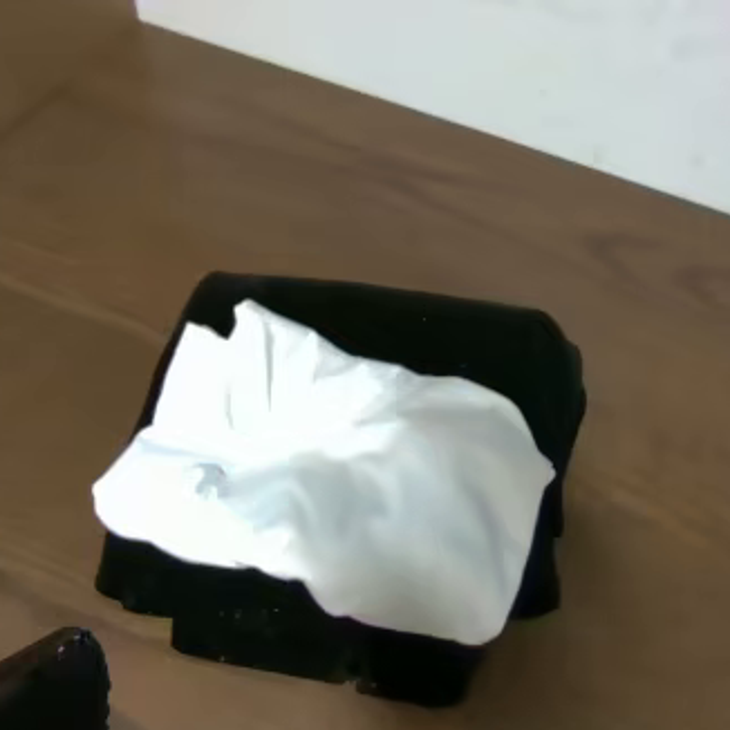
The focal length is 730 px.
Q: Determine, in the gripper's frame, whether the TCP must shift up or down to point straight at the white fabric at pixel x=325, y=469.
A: down
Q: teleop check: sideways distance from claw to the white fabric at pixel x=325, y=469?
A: left by 6.3 cm
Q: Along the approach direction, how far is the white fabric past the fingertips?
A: about 28.1 cm
